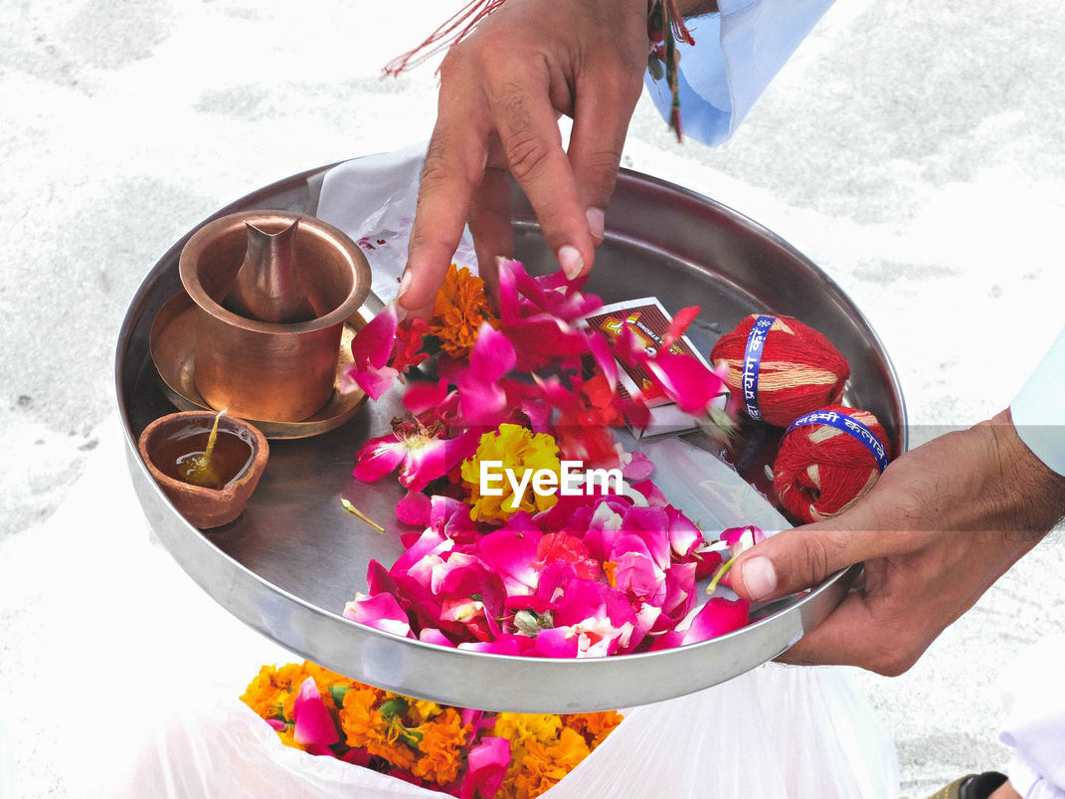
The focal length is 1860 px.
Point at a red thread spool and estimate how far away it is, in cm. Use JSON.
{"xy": [783, 368], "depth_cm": 70.6}
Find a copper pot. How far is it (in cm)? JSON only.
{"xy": [271, 342], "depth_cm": 66.3}
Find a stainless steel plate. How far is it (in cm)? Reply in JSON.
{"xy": [313, 473], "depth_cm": 68.9}
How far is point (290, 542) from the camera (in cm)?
66.5
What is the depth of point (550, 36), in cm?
71.0
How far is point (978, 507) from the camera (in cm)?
67.5
